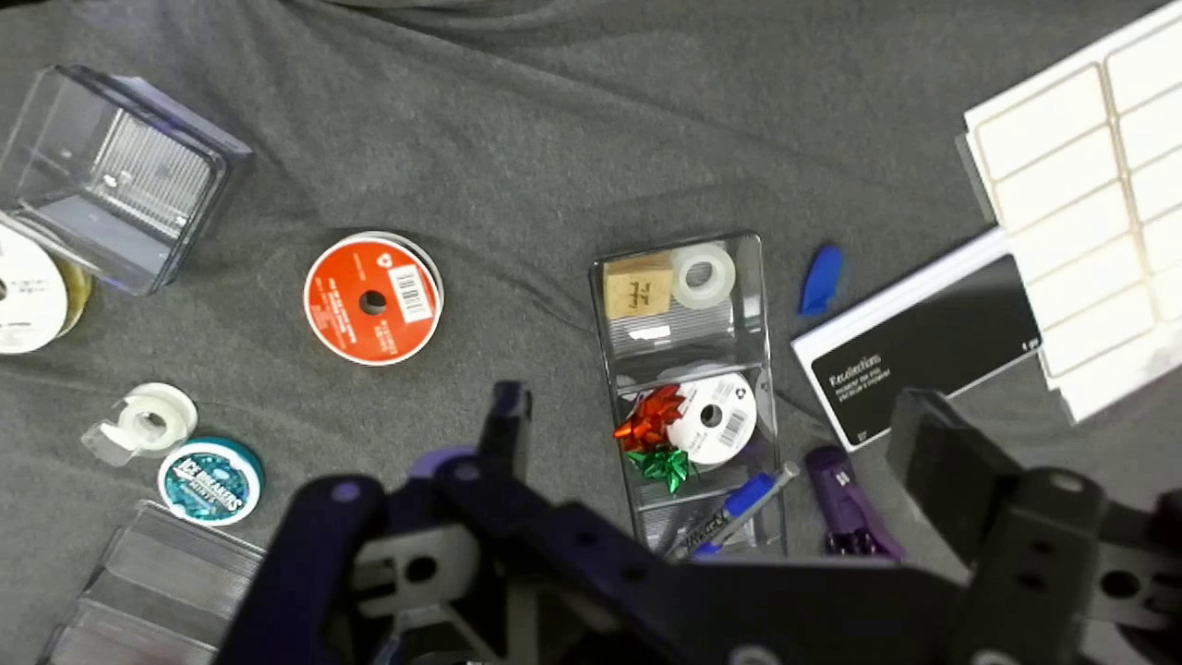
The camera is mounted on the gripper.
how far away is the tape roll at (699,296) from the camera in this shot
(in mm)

Roughly 549 millimeters.

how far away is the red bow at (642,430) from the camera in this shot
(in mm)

Roughly 542 millimeters.

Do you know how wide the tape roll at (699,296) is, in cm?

The tape roll at (699,296): about 5.1 centimeters.

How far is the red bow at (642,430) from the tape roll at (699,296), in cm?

They're about 11.8 centimeters apart.

